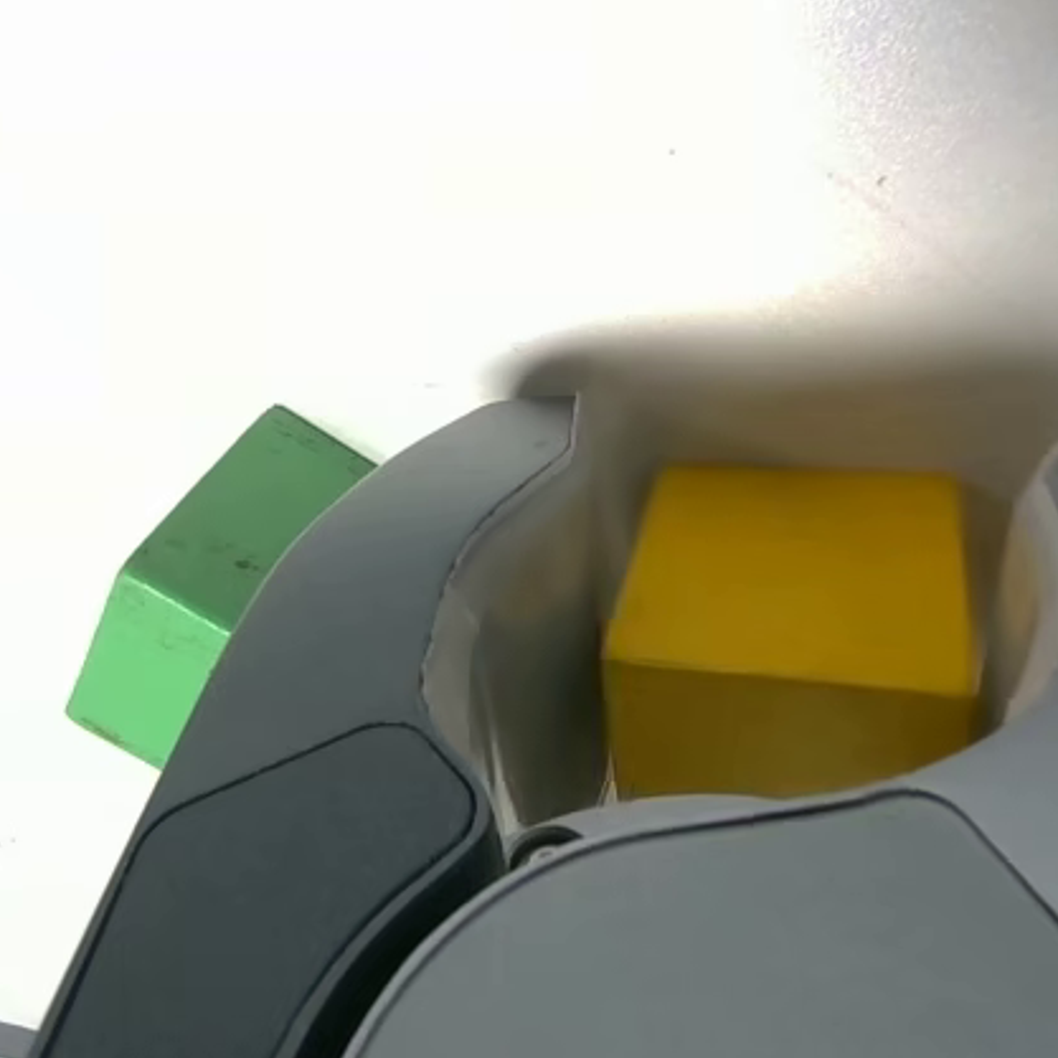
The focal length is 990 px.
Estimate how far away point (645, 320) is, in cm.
12.9
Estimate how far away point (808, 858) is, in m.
0.058
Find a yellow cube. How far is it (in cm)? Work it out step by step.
Location: (790, 635)
Endpoints: (610, 631), (973, 631)
Size in pixels = 973 - 610 = 363 px
Physical size: about 4.0 cm
Distance from the camera = focal length * physical size / size in pixels = 990 * 4.0 / 363 = 10.9 cm
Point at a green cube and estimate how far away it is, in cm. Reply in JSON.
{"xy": [181, 592], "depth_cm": 12.6}
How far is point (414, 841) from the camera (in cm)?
6.7
